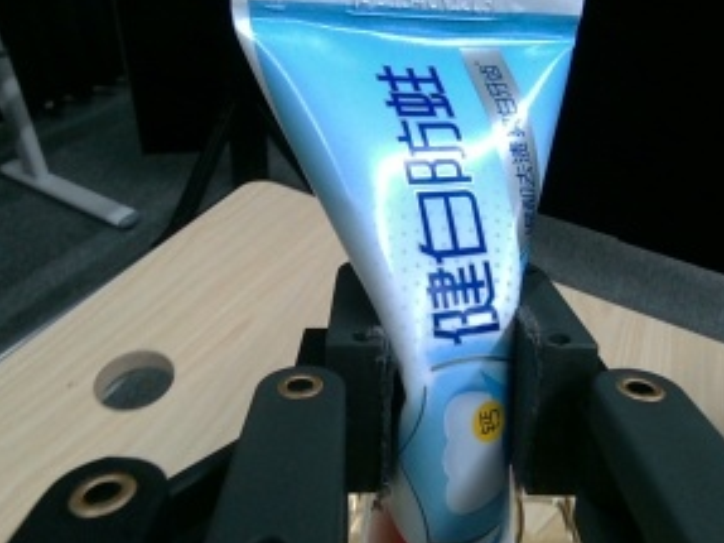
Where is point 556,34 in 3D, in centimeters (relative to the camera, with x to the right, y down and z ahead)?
(3.4, -4.1, 9.2)

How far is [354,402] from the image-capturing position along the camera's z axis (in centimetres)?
7.8

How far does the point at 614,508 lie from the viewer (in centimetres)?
6.8

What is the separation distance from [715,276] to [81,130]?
206.0 cm

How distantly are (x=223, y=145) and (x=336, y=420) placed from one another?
149.4 cm

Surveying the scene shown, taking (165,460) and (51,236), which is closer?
(165,460)

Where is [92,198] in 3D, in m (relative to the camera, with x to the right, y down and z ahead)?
(-0.747, -0.204, 1.549)

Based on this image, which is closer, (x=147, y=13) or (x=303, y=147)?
(x=303, y=147)

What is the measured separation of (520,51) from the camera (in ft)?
0.30

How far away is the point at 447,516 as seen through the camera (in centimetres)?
8.5

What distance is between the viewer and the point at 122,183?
1672 millimetres

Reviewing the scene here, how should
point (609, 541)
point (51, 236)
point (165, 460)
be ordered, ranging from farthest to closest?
point (51, 236) > point (165, 460) > point (609, 541)

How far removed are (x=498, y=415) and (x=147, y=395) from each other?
1.072ft

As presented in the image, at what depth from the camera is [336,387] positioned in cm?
7.1

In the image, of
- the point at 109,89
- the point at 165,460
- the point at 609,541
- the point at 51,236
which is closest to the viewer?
the point at 609,541

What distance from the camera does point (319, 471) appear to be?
0.187 ft

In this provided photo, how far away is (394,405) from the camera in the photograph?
84mm

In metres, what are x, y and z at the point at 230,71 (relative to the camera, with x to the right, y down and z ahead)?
(-0.331, -0.506, 1.396)

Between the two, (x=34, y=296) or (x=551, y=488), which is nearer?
(x=551, y=488)

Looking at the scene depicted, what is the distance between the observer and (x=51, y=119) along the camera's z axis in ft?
6.34

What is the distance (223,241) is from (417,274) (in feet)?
1.37

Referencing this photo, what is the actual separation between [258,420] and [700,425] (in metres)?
0.05

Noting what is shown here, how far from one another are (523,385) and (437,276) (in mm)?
20
